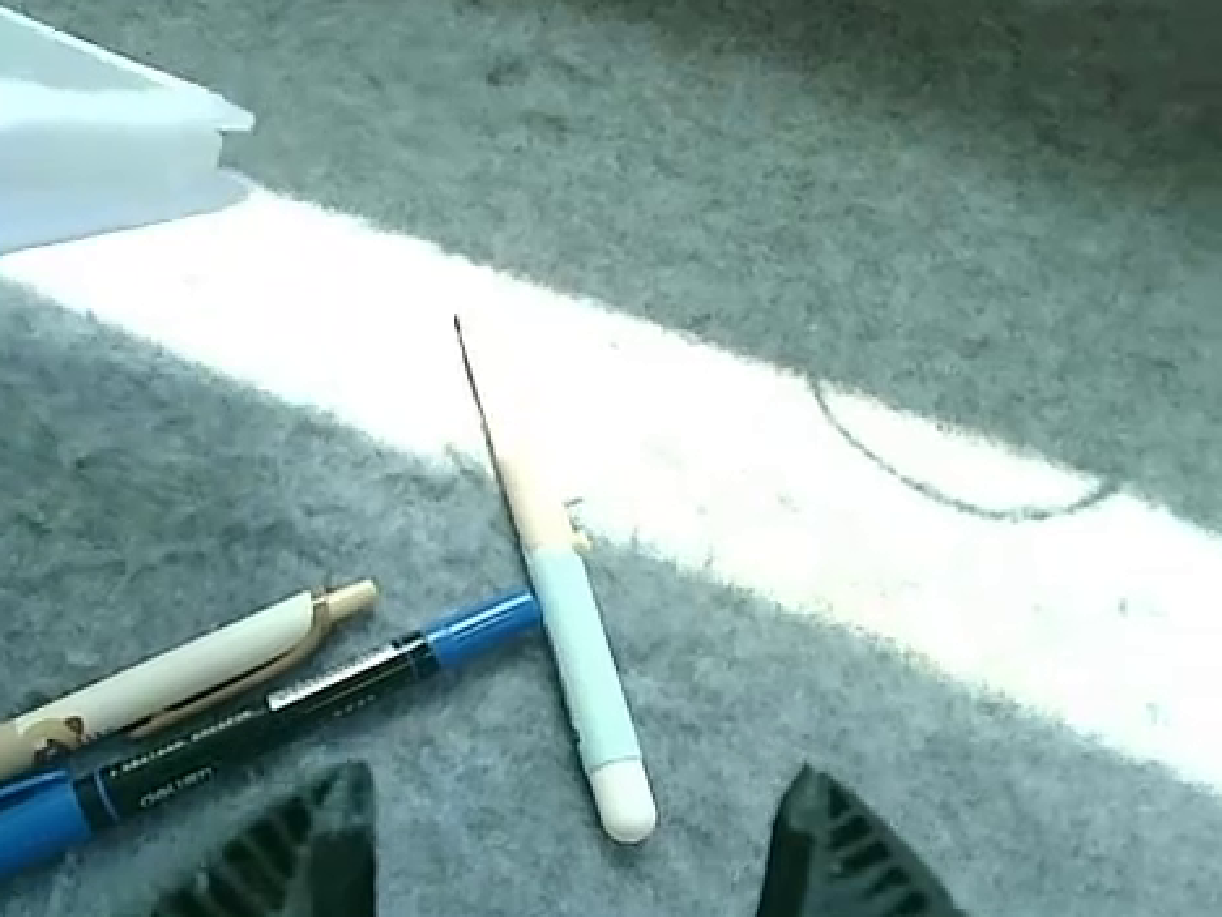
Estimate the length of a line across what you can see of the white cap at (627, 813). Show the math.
True size ≈ 1.6 cm
Endpoints: (614, 764), (636, 842)
Size in pixels = sqrt((636 - 614)^2 + (842 - 764)^2) = 81 px
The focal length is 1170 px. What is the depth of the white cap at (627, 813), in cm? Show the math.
Depth = focal length * true size / size in pixels = 1170 * 1.6 / 81 = 23.1 cm
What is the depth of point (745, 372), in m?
0.291
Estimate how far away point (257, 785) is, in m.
0.239
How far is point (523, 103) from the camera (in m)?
0.326
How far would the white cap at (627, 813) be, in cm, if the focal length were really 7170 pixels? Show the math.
Depth = focal length * true size / size in pixels = 7170 * 1.6 / 81 = 141.6 cm
